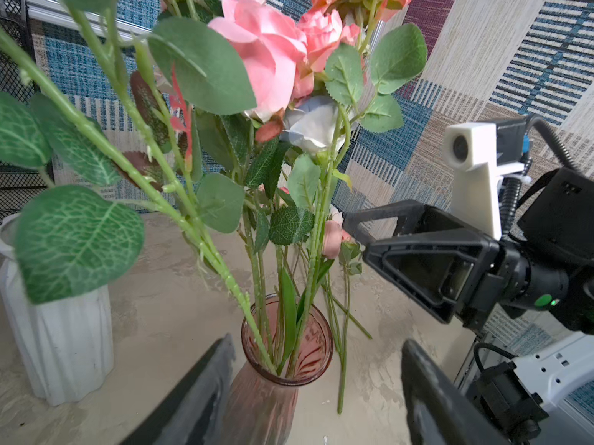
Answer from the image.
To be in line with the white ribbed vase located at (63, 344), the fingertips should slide 27.3 cm to the left.
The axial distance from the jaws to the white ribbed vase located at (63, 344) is 13.0 cm.
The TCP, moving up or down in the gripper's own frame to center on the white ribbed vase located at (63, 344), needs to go 16.2 cm down.
